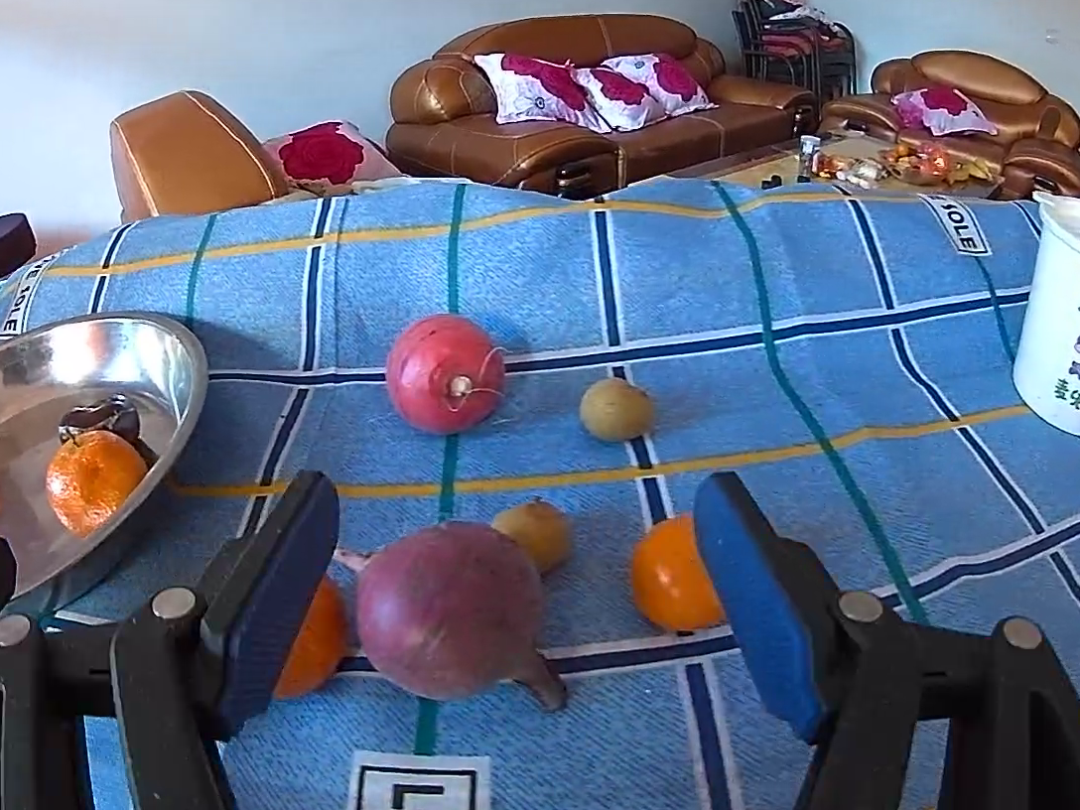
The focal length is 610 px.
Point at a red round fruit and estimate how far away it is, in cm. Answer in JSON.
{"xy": [446, 372], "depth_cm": 23.8}
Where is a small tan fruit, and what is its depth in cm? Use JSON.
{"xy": [614, 409], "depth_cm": 23.9}
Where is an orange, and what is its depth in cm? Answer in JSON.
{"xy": [670, 574], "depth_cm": 15.7}
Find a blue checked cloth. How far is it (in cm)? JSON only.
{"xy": [805, 332], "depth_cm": 28.4}
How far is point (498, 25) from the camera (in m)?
2.590
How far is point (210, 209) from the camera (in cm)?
106.5
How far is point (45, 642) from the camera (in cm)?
6.0
